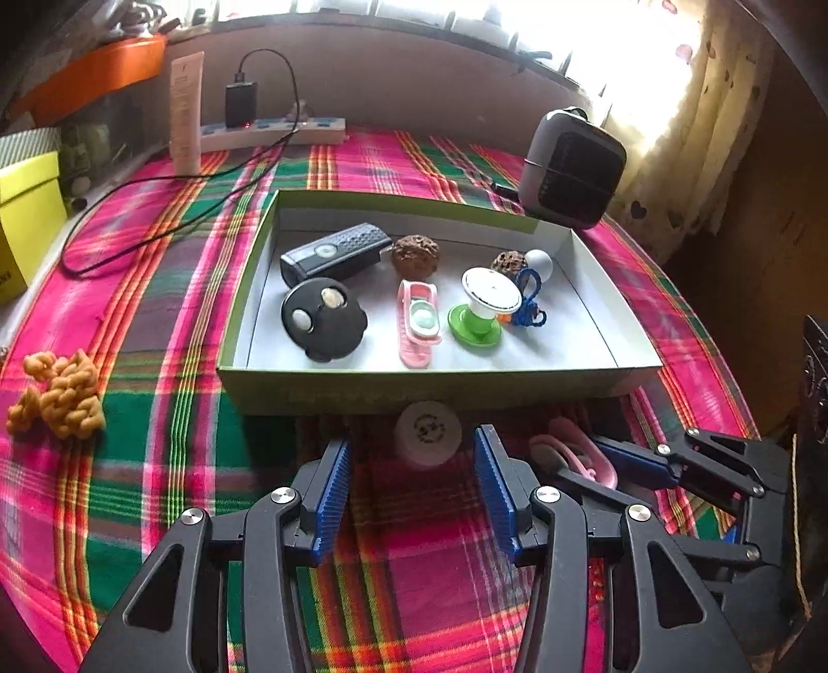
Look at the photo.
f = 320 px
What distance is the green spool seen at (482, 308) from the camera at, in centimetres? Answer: Roughly 16.1 cm from the viewpoint.
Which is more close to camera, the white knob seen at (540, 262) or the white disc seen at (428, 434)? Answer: Closer: the white disc
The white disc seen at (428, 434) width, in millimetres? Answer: Maybe 28 mm.
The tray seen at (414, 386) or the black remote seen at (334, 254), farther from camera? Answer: Looks like the black remote.
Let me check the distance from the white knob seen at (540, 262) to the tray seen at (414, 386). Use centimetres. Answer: Estimated: 15.2 cm.
